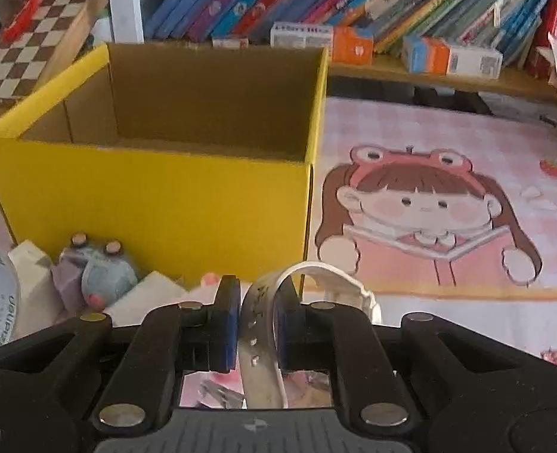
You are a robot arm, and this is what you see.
How much distance separates the camera from the surface at (337, 156) (m)? Round it. Leave out the unit.
=> 0.47
How much distance separates the camera from the surface at (196, 65) (m)? Round it. Leave out the unit.
=> 0.43
How much distance separates the camera from the surface at (221, 10) (m)? Round it. Leave out the unit.
=> 0.62
How much distance separates the camera from the surface at (55, 234) (m)? Round it. Leave out the unit.
=> 0.31
How much distance separates the camera from the surface at (18, 305) (m)? Round it. Leave out the unit.
=> 0.21
How much distance separates the camera from the surface at (364, 140) (m)? Round it. Leave out the unit.
=> 0.50
Compute the depth of the surface at (210, 337) in camera coordinates. Measure in m. Round it. Leave out the unit.
=> 0.10
distance the surface at (364, 140) and the surface at (337, 156)
Measure in m. Round it. Leave out the unit.
=> 0.05
